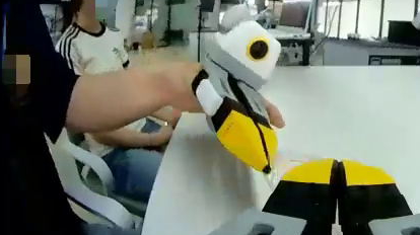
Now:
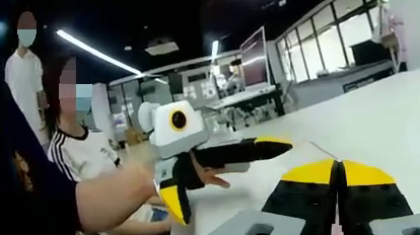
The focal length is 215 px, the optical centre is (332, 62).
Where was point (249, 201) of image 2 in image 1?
hidden
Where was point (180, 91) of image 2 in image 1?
[209, 10]
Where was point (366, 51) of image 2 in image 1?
[402, 31]
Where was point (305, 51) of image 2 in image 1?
[344, 9]
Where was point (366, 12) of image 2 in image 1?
out of view
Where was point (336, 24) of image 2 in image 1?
out of view
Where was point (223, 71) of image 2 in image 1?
[257, 2]
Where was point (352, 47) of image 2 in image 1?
[390, 22]
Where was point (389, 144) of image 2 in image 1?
[407, 136]
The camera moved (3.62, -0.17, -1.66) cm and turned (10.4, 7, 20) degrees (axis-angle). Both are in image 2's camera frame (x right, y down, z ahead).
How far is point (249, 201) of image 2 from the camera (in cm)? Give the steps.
Match in image 1: hidden, so can't triangulate
Depth by eye ≈ 24.2 cm
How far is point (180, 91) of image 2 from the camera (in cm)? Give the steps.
Match in image 1: (209, 10)
Lens distortion: too large to triangulate
Depth by eye ≈ 306.6 cm
